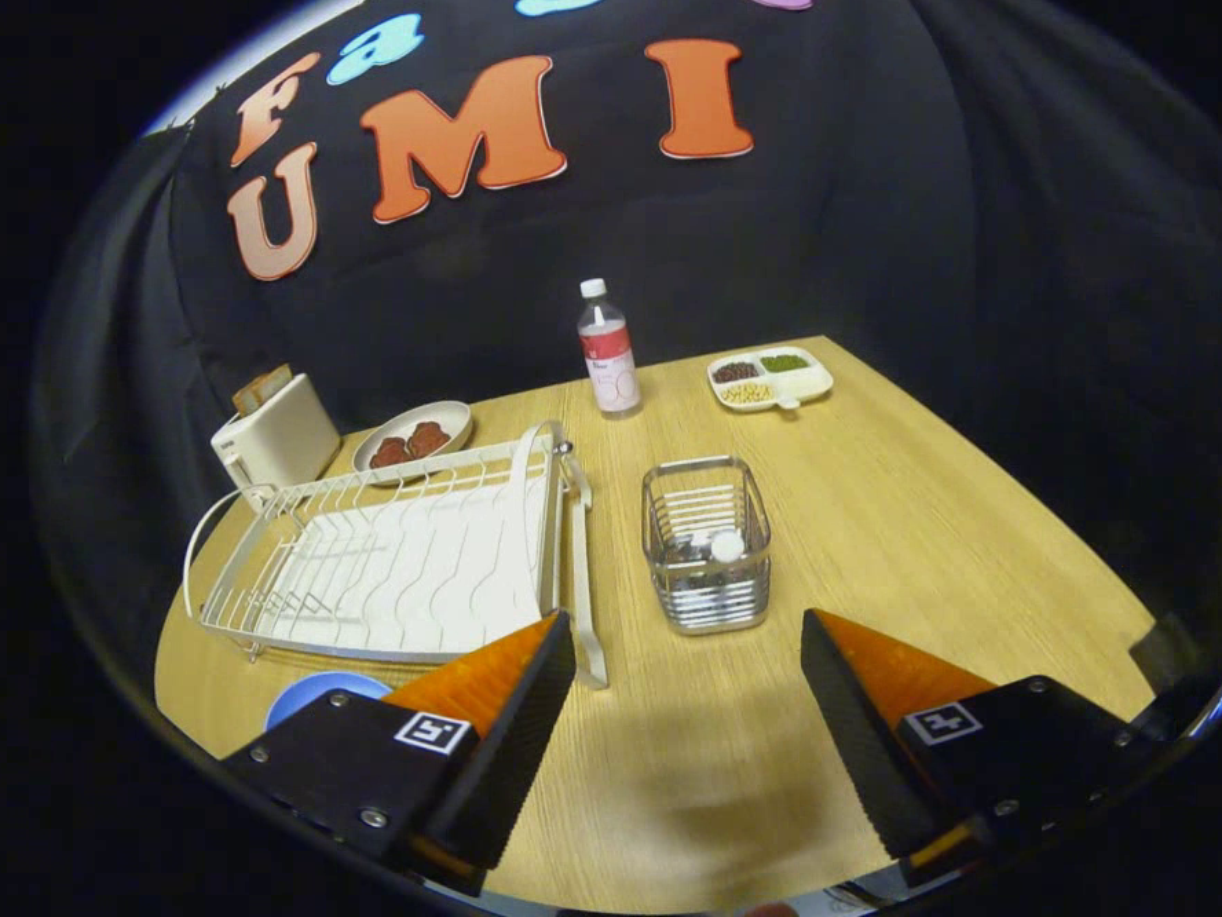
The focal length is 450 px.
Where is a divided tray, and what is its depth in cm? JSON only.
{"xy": [769, 377], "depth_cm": 53.2}
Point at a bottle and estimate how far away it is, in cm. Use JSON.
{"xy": [608, 350], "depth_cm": 48.9}
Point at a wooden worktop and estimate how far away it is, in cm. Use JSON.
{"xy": [957, 545], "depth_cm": 28.3}
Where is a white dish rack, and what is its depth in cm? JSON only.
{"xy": [392, 559], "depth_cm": 34.4}
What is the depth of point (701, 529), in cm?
31.6
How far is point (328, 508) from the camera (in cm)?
42.7
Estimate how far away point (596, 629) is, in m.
0.271
